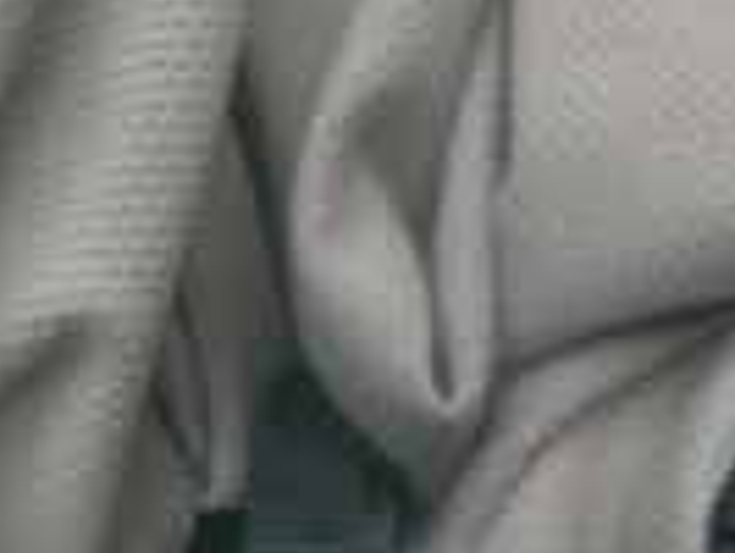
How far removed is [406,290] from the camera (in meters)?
0.086

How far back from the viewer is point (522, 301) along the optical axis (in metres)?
0.084

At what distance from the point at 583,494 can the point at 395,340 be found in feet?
0.055

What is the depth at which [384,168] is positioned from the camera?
0.087 m

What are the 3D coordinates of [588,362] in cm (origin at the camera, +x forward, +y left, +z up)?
(8.5, -1.6, -0.6)

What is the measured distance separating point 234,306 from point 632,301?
0.031 meters

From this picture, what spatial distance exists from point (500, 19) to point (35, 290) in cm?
3.7

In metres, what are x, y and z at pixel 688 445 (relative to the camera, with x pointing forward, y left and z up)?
(0.080, -0.022, -0.011)

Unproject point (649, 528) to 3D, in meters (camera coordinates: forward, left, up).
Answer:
(0.077, -0.018, -0.016)

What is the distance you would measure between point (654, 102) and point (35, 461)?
0.050 meters

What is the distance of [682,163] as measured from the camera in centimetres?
8.1

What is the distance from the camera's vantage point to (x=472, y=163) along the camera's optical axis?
86 millimetres

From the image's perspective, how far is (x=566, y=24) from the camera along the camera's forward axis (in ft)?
0.274

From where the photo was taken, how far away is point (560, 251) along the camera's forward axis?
8.3 centimetres

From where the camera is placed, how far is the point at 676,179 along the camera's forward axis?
0.267ft

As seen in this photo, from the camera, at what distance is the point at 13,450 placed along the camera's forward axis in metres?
0.085

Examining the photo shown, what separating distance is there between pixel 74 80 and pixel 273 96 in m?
0.016

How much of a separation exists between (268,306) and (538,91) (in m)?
0.027
